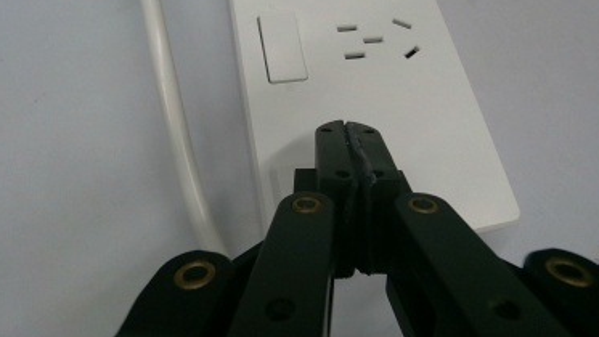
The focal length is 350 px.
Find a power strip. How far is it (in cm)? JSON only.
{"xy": [429, 117], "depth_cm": 12.0}
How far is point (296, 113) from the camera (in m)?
0.115
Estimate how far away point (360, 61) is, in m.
0.126
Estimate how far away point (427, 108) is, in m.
0.122
